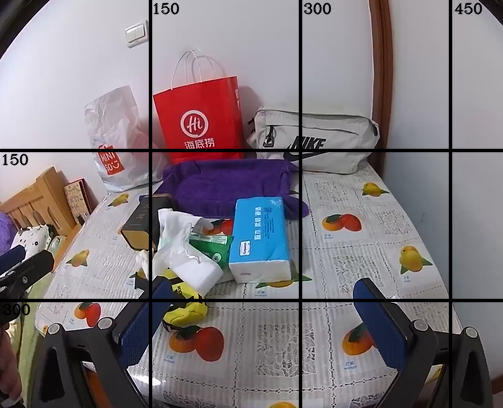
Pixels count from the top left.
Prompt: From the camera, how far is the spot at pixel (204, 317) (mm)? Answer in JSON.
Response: {"estimate_mm": 277}

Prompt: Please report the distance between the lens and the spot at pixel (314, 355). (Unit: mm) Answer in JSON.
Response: {"estimate_mm": 211}

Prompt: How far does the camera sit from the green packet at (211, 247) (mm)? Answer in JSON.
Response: {"estimate_mm": 343}

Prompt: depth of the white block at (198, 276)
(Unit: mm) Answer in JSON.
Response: {"estimate_mm": 276}

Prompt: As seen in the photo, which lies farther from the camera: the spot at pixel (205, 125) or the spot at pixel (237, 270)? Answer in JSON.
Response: {"estimate": "spot at pixel (205, 125)"}

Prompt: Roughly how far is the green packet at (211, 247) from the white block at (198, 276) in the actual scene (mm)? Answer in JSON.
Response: {"estimate_mm": 73}

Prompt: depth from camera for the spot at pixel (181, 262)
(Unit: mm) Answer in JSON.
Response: {"estimate_mm": 291}

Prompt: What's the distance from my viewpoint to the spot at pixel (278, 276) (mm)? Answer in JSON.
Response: {"estimate_mm": 309}

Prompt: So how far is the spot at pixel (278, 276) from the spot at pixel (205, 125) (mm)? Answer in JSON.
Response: {"estimate_mm": 453}

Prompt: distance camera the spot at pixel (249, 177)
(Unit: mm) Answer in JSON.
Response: {"estimate_mm": 579}

